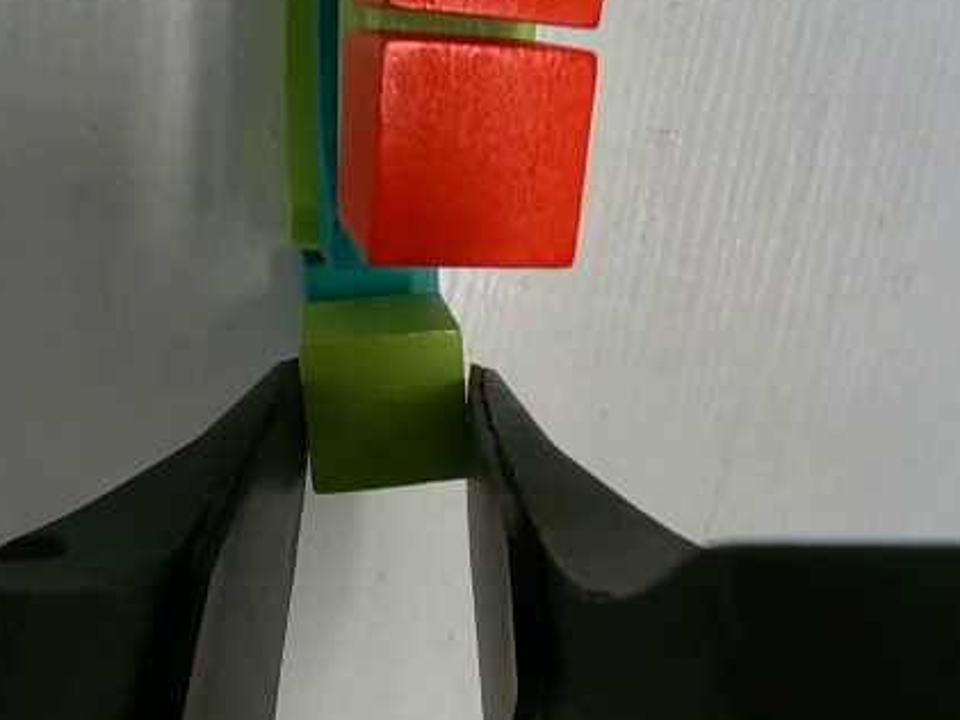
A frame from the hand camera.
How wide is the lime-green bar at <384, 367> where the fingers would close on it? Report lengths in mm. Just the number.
24

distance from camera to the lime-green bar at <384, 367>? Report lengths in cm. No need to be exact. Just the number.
14

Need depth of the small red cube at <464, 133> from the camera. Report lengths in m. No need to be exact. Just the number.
0.10

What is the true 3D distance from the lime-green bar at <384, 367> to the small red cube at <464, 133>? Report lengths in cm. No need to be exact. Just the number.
5

